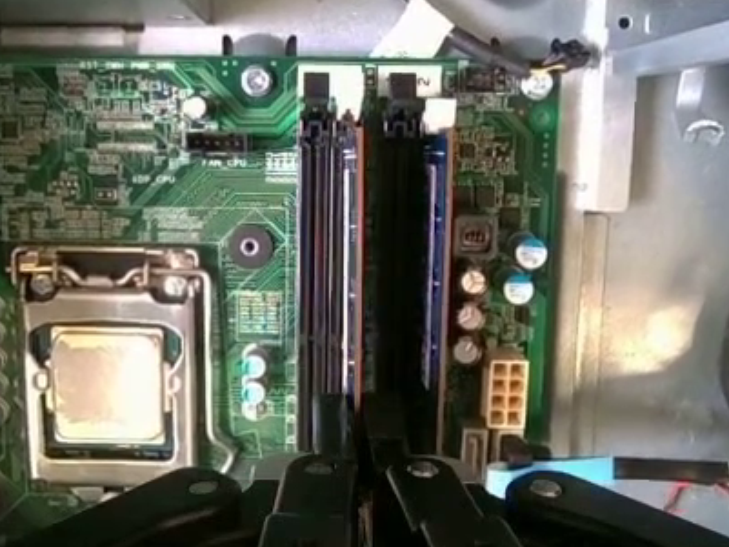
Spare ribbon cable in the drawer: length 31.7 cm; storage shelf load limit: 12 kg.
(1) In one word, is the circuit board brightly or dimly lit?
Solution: Brightly
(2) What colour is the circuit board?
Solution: Green
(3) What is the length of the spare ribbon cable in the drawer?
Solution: 31.7 cm
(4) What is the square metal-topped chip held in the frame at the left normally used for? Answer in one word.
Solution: Computing
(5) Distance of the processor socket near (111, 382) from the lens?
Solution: 190 mm
